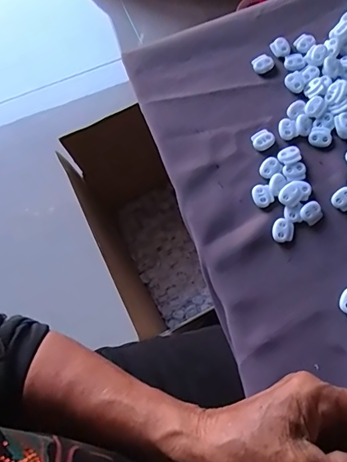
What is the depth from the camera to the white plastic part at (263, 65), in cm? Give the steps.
Opposite edges: (253, 70), (272, 58)
True size parallel to the image plane ≈ 2.3 cm
Size in pixels = sqrt((272 - 253)^2 + (70 - 58)^2) = 22 px
Focal length ≈ 420 px
Depth = focal length * true size / size in pixels = 420 * 2.3 / 22 = 43.9 cm
